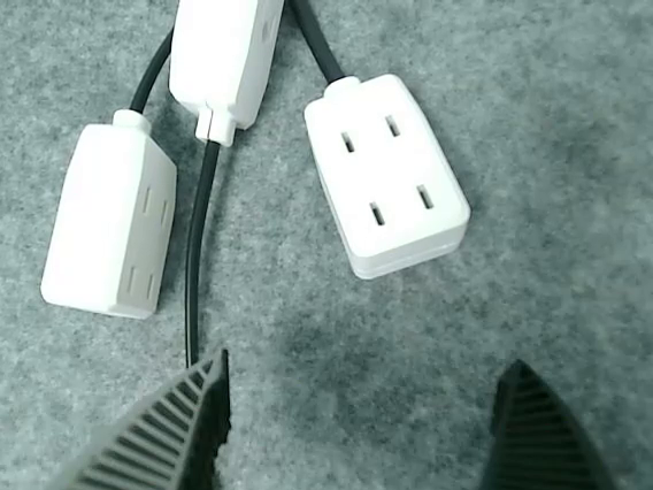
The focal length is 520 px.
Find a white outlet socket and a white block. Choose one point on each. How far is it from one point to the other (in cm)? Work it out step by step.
White outlet socket: at (388, 173), depth: about 12.8 cm
White block: at (222, 52), depth: about 13.3 cm
Gap across the image: about 5.2 cm
Depth gap = 13.3 - 12.8 = 0.5 cm
Straight-line distance = sqrt(gap across the image^2 + depth gap^2) = sqrt(5.2^2 + 0.5^2) = 5.2 cm
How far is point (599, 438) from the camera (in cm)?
13.7
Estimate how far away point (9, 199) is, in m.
0.168
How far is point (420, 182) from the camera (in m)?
0.126
